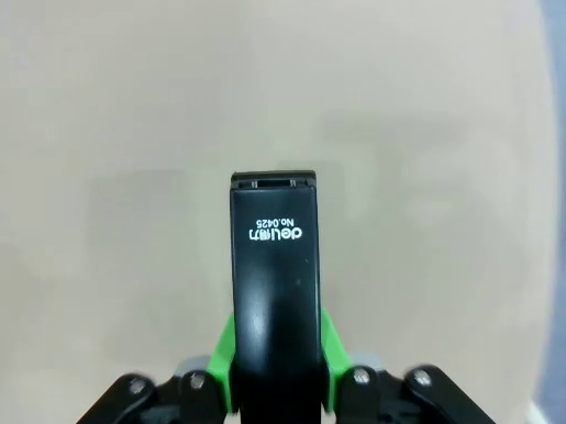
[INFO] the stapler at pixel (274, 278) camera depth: 12.4 cm
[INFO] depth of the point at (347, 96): 22.1 cm
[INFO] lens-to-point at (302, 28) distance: 21.7 cm
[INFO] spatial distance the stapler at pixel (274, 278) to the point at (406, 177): 13.3 cm
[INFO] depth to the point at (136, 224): 22.7 cm
